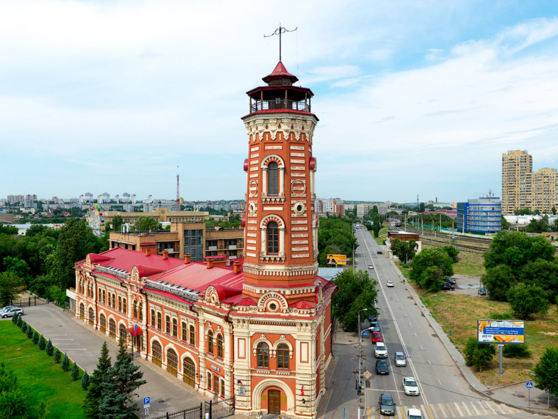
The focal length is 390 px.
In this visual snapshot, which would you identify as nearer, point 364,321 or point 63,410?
point 63,410

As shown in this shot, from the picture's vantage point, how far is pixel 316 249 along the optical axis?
136 feet

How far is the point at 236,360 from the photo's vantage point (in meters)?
35.9

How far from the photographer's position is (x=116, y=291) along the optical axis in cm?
5841

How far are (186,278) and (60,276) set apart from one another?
4681 centimetres

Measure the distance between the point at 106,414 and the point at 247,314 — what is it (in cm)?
1423

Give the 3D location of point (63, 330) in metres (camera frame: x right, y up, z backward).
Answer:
(-35.26, -19.77, -64.92)

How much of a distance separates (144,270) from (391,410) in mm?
34546

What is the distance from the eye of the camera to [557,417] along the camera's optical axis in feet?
115

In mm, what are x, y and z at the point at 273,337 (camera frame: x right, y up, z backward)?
(-500, -11495, -35044)

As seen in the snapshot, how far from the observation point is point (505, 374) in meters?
45.1

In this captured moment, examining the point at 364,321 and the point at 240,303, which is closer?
the point at 240,303

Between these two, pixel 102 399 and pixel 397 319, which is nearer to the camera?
pixel 102 399

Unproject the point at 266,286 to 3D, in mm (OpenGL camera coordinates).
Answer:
(-1188, -7173, -36354)

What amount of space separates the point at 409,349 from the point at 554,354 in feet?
67.9

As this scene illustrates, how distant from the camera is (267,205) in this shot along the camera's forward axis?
37.1 m

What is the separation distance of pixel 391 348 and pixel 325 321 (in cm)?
1664

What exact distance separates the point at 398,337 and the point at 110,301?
4472cm

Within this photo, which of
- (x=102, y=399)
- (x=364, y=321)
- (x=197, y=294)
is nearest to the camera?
(x=102, y=399)

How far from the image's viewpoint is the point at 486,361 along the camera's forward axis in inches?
1805

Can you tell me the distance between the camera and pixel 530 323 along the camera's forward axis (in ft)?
212

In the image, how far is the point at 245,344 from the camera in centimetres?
3555

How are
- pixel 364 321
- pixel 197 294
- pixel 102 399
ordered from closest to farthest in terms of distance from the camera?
pixel 102 399 < pixel 197 294 < pixel 364 321
